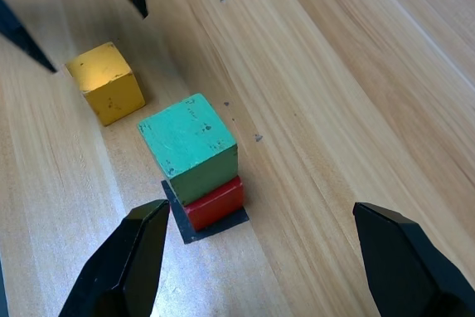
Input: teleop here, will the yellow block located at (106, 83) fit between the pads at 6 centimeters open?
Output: yes
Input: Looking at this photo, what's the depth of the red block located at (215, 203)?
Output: Roughly 21.1 centimeters.
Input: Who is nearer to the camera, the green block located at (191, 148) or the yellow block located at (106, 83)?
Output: The nearer one is the green block.
